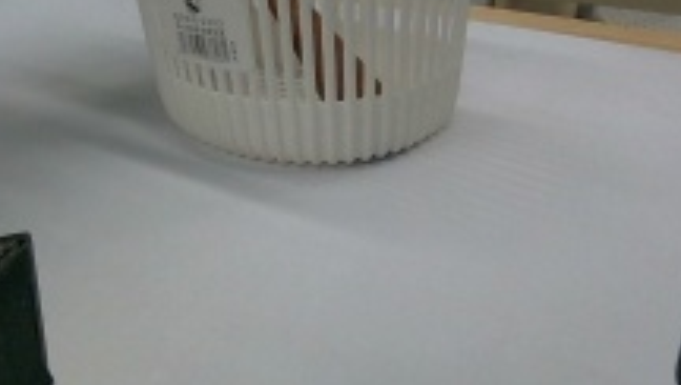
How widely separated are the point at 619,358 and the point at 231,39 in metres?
0.17

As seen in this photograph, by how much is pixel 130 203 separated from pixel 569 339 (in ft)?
0.57

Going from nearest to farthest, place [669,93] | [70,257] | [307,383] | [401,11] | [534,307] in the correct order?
1. [307,383]
2. [534,307]
3. [70,257]
4. [401,11]
5. [669,93]

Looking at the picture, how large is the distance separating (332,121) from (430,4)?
0.06 meters

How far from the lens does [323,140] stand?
285 mm

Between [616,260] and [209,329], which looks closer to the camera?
[209,329]

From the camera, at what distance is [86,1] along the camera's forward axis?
1.742ft

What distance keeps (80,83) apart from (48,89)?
18 mm

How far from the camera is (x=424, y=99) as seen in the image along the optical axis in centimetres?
29.4

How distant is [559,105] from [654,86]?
0.06 m

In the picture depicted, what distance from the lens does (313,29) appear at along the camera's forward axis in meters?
0.26

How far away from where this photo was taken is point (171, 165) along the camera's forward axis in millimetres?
300

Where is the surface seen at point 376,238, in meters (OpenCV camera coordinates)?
(0.013, 0.017, 0.249)

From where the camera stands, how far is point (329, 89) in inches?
10.73

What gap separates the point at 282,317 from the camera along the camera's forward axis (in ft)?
0.70

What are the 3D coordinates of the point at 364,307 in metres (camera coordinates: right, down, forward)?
(0.007, 0.036, 0.217)

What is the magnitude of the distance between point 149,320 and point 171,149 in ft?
0.39

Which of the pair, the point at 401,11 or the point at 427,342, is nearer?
the point at 427,342

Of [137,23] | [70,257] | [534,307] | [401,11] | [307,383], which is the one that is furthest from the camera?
[137,23]

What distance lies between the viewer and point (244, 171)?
29.4 cm

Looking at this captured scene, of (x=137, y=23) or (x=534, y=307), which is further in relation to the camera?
(x=137, y=23)

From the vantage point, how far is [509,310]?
21.4 cm

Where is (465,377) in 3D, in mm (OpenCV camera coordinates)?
(34, 51, 191)
